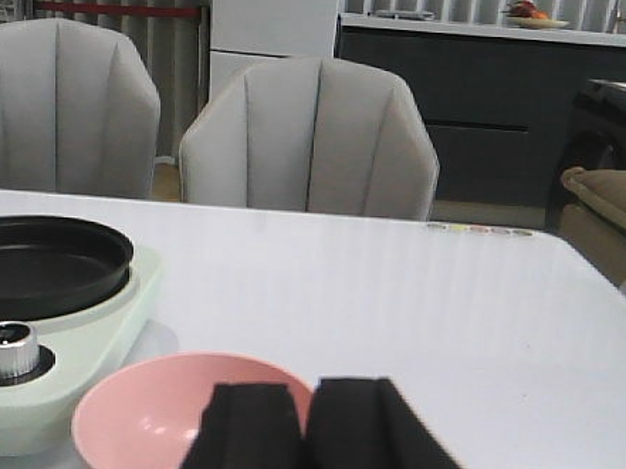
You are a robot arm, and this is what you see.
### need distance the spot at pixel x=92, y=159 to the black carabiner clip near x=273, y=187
I don't see the black carabiner clip anywhere in the frame.

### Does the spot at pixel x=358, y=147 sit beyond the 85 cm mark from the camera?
Yes.

